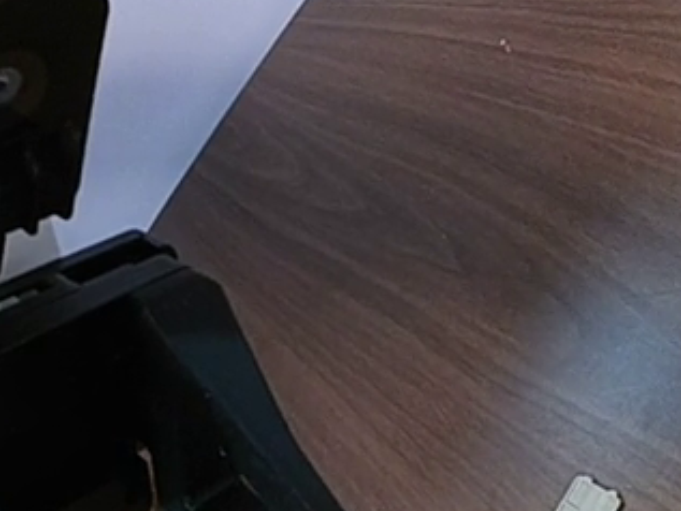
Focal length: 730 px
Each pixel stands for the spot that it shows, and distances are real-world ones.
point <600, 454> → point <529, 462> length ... 3.4 centimeters
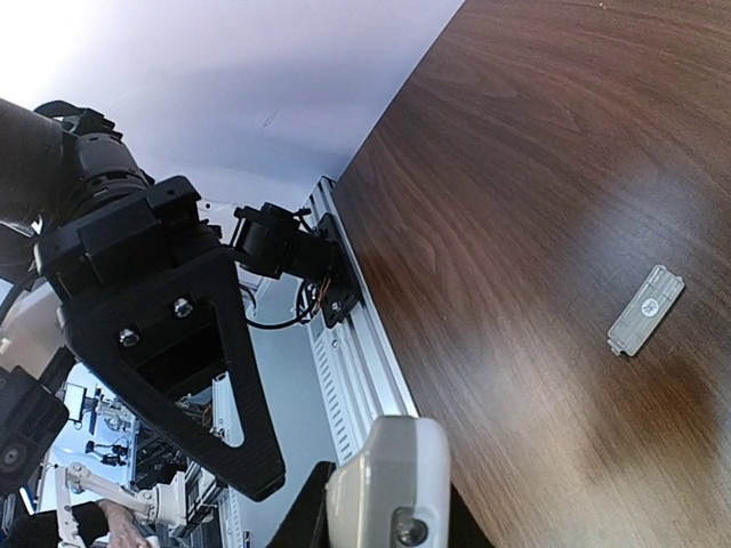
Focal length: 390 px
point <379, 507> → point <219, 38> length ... 62.2 centimeters
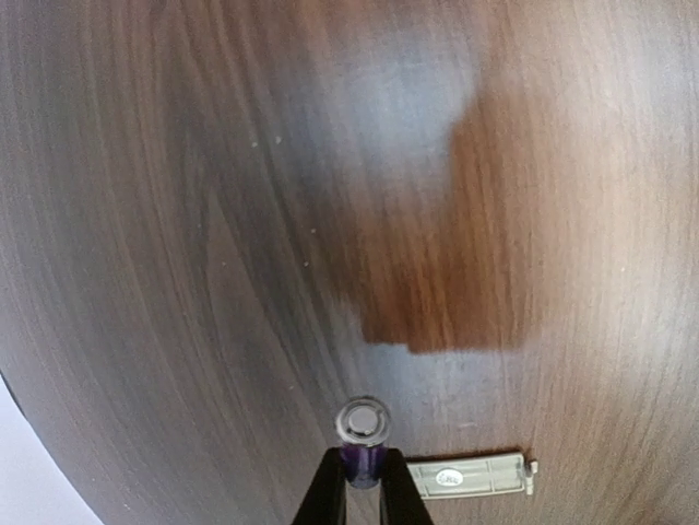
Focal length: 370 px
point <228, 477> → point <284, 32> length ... 21.6 centimeters
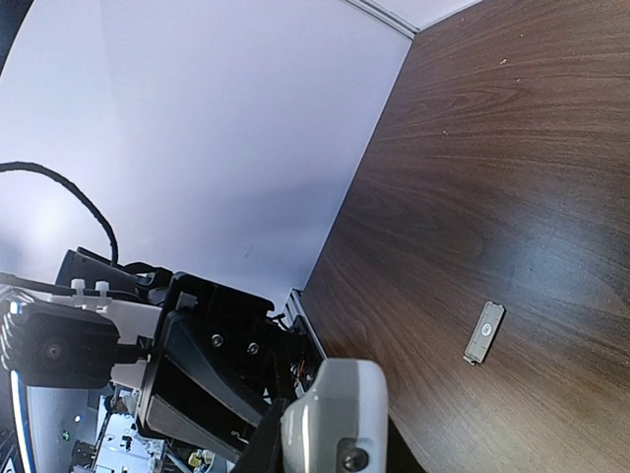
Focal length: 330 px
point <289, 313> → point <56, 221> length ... 61.8 centimeters
